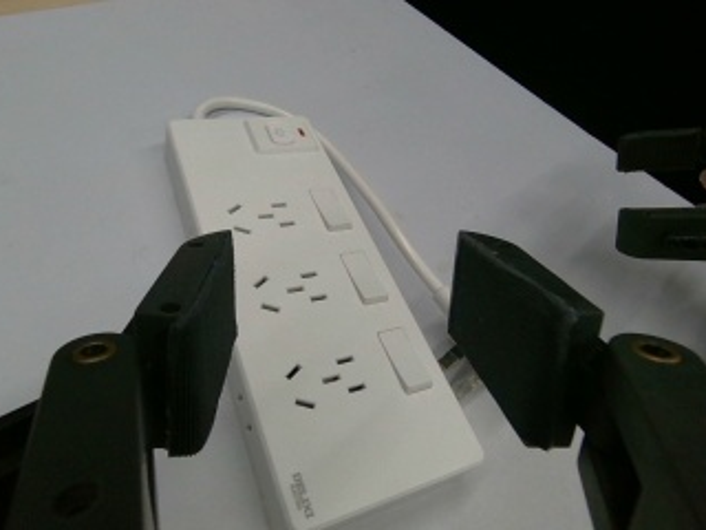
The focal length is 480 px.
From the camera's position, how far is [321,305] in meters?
0.213

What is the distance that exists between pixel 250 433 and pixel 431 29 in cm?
44.0

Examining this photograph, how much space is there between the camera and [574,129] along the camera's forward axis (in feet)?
1.482

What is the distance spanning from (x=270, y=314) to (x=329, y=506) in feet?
0.257

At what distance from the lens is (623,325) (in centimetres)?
31.1

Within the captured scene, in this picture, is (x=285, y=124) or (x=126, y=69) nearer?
(x=285, y=124)

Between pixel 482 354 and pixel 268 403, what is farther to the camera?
pixel 268 403

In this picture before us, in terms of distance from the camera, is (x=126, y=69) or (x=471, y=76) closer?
(x=126, y=69)

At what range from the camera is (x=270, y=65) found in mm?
358

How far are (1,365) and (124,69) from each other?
214 mm

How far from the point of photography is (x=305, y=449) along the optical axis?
6.85 inches

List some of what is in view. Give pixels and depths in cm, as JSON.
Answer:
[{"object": "red-lit master switch", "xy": [281, 135], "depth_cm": 27.0}]

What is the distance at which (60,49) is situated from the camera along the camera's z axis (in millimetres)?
298

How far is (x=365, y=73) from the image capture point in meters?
0.393

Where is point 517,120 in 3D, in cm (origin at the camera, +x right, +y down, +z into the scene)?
(14.1, -12.5, 42.7)

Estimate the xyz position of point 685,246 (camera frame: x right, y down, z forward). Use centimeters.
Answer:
(15.2, -0.9, 23.3)

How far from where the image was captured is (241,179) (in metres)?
0.245
